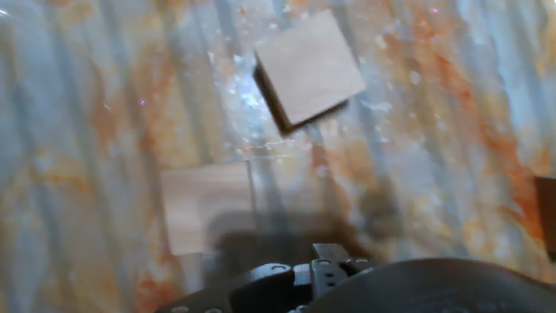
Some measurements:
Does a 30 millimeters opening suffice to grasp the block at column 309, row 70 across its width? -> no
